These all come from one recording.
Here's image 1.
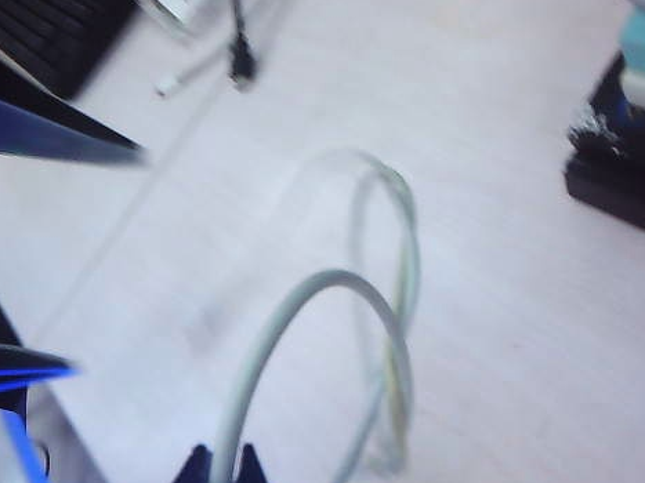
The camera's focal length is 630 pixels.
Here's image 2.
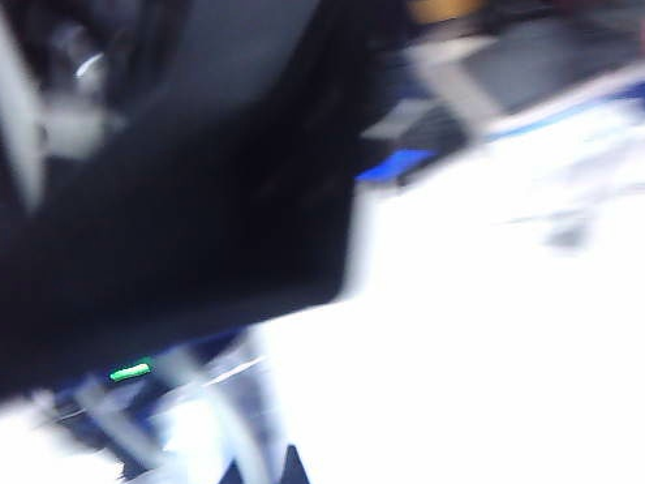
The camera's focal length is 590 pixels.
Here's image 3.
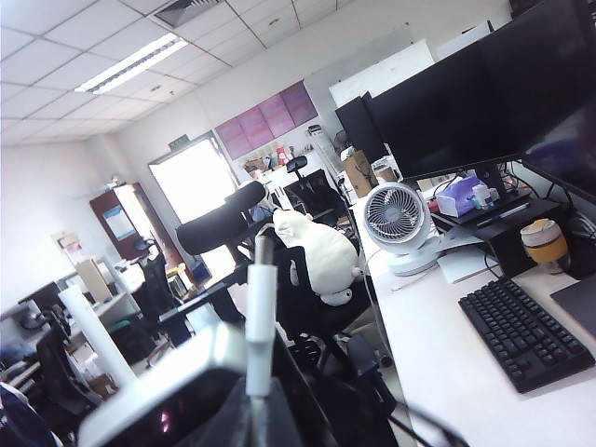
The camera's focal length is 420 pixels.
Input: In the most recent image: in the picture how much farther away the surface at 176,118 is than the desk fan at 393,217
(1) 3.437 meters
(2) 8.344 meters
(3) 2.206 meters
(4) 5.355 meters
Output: 4
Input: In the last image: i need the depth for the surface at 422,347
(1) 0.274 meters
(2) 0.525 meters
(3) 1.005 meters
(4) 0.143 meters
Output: 3
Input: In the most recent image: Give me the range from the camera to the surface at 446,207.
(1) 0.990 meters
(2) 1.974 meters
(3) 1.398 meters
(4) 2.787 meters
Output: 3
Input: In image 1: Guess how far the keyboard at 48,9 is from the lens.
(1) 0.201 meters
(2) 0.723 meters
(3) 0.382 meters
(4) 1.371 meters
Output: 2
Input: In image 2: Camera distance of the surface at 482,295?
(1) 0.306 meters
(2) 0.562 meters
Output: 2
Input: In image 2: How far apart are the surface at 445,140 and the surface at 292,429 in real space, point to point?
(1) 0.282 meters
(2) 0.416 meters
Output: 2
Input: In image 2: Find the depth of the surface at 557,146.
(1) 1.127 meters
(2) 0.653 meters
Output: 2
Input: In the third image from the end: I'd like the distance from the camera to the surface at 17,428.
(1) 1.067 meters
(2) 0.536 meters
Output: 2
